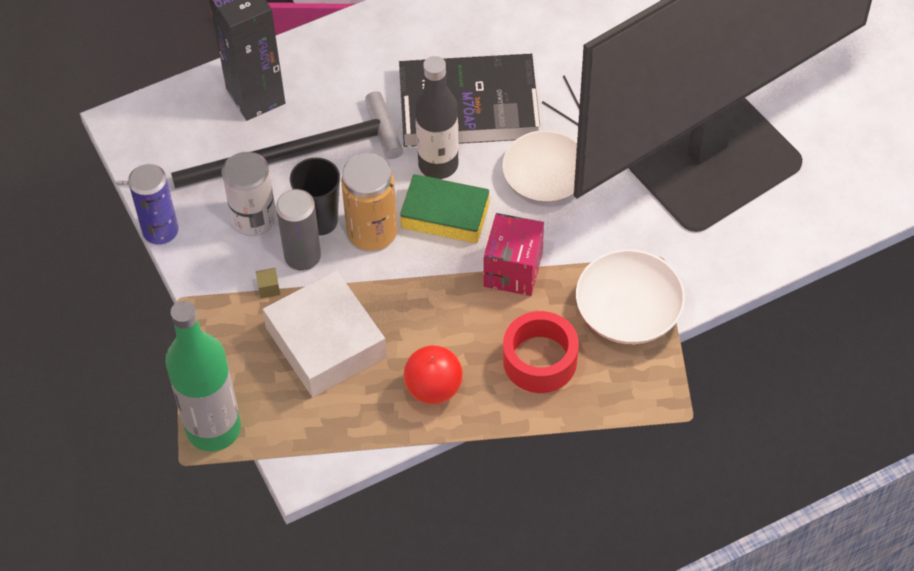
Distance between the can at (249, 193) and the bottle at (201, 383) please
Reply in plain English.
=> Best guess: 0.36 m.
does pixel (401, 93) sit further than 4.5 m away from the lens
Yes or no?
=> No.
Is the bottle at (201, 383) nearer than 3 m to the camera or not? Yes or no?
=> Yes.
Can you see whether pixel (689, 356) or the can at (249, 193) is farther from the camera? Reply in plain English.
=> pixel (689, 356)
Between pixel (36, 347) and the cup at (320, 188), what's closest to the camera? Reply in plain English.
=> The cup at (320, 188) sits closer.
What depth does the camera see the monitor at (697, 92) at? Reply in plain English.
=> Roughly 2.60 m.
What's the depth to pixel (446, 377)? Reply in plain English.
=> The depth is 2.55 m.
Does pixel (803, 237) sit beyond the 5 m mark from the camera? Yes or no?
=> No.
